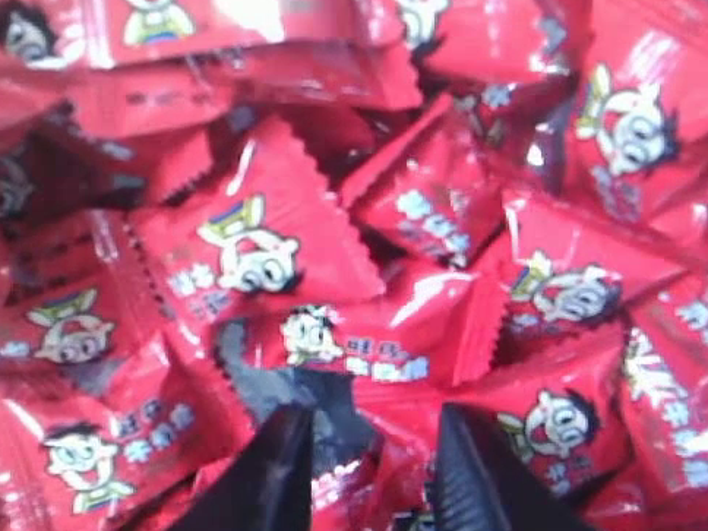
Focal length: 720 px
Q1. distance camera the red candies at (265, 256)
Reply in plain English.
A1. The photo places the red candies at (265, 256) at a depth of 10.6 cm.

Q2. closest to cam between the point at (189, 490) and the point at (246, 209)? Reply in plain English.
A2. Of the point at (246, 209) and the point at (189, 490), the one nearer the lens is the point at (246, 209).

Q3. In three-dimensional space, how far apart are the point at (75, 211) and the red candies at (265, 256)? Reply in plain English.
A3. The distance from the point at (75, 211) to the red candies at (265, 256) is 3.6 cm.

Q4. What depth does the camera see the point at (62, 277) at? Reply in plain English.
A4. In camera coordinates, the point at (62, 277) has a depth of 12.0 cm.

Q5. What's the depth to the point at (69, 291)? Reply in plain English.
A5. The depth at the point at (69, 291) is 12.1 cm.

Q6. Let me know the depth of the point at (588, 351). Reply in plain English.
A6. From where the picture was taken, the point at (588, 351) is about 11.2 cm away.

